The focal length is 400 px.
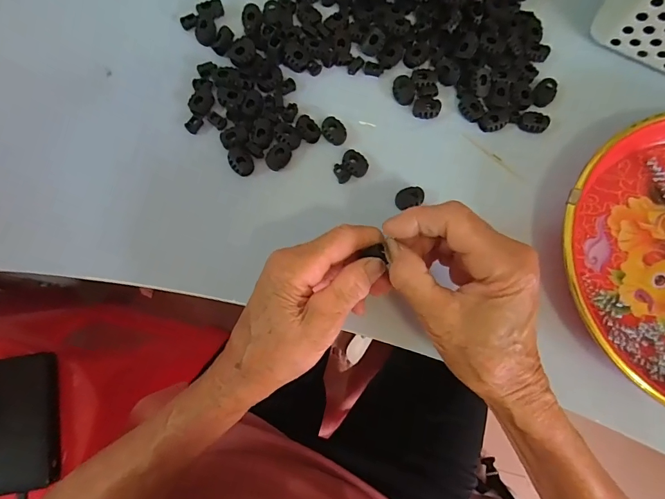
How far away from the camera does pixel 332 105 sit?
0.318 metres

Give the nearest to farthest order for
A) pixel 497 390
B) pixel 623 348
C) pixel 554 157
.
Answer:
pixel 497 390, pixel 623 348, pixel 554 157

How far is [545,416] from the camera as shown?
0.215m

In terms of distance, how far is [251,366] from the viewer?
0.748 feet

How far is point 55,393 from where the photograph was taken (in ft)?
1.650

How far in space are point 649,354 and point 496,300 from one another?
158 mm

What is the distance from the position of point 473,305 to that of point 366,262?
0.221 ft

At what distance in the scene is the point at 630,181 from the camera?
1.005ft

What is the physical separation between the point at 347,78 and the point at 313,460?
345mm

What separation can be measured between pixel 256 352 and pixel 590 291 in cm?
24.0

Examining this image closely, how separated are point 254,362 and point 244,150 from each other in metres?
0.160

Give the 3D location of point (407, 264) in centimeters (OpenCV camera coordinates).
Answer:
(4.3, 0.9, 22.6)

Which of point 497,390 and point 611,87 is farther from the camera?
point 611,87

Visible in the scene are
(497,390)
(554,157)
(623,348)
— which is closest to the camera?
(497,390)

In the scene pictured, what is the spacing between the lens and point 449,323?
21.6cm

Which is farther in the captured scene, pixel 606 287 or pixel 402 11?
pixel 402 11

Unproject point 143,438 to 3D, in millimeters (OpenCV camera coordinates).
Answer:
(-118, 118, 247)

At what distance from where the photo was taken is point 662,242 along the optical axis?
0.975ft

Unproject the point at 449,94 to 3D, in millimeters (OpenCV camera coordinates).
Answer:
(96, -127, 324)

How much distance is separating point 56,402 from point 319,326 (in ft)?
1.534

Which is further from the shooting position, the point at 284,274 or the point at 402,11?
the point at 402,11

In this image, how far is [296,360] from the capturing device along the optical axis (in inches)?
8.96

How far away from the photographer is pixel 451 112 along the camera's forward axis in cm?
32.1
